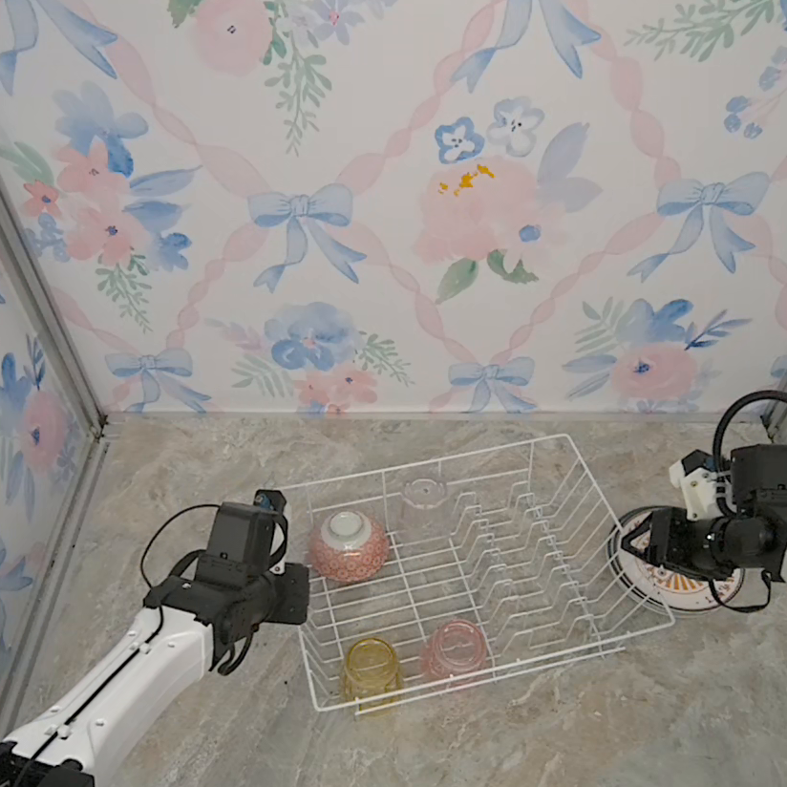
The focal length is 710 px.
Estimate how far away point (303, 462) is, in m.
1.174
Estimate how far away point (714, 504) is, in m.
0.826
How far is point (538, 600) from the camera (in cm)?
100.0
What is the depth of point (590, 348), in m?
1.161
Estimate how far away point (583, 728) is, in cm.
89.4
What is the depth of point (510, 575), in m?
1.033
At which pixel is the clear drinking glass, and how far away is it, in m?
(433, 505), 0.974 m
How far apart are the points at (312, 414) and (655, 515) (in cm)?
63.6
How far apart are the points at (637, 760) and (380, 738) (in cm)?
31.5
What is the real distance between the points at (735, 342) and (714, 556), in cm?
52.6
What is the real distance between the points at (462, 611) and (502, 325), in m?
0.461
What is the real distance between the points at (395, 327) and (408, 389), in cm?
12.7
